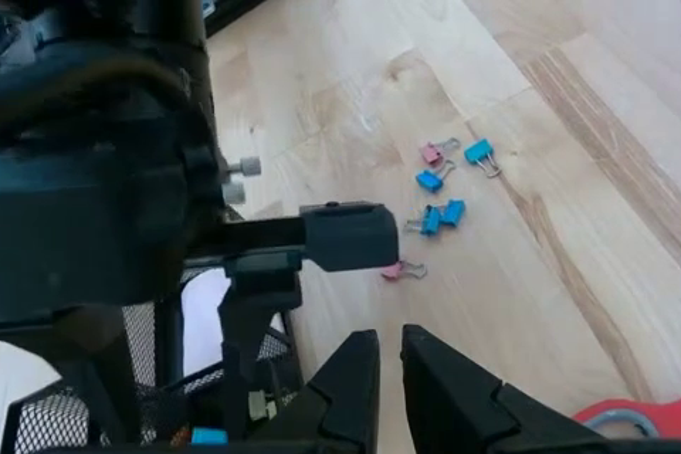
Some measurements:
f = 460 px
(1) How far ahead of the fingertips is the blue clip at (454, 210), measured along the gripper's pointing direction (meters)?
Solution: About 0.17 metres.
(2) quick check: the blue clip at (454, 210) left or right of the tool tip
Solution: Right.
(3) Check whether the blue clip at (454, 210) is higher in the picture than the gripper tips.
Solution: Yes.
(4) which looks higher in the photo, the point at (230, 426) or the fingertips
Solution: The fingertips.
